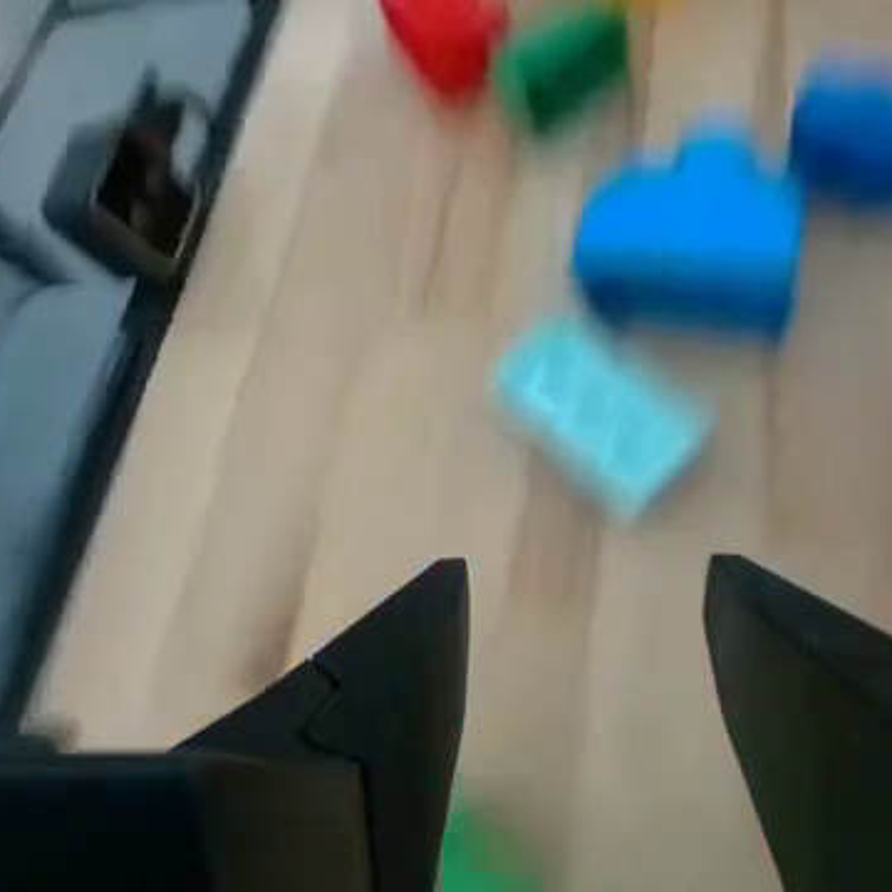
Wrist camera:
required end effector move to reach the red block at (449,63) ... 3 centimetres to the left; 9 centimetres up; 24 centimetres forward
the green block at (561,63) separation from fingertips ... 23 centimetres
